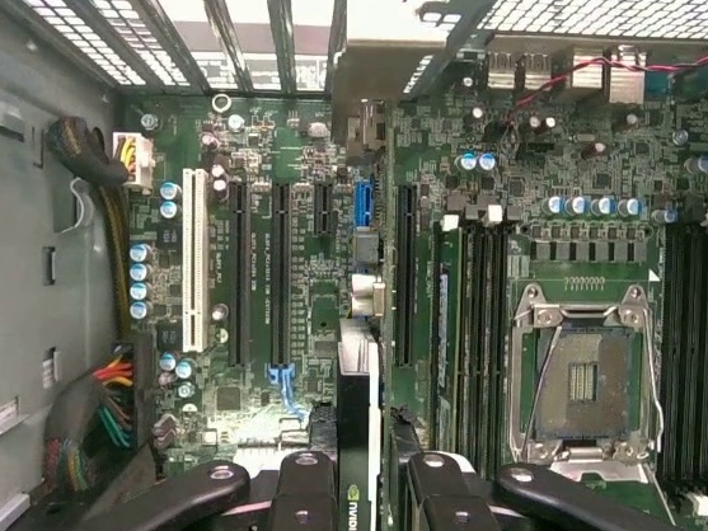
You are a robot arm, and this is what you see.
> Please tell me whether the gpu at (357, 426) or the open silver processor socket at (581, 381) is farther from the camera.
the open silver processor socket
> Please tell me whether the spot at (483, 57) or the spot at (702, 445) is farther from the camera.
the spot at (702, 445)
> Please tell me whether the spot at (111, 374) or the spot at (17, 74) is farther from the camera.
the spot at (111, 374)
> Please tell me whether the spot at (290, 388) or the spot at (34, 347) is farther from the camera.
the spot at (290, 388)
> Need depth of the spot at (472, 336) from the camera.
10.1 inches
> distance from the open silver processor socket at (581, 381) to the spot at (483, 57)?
6.7 inches
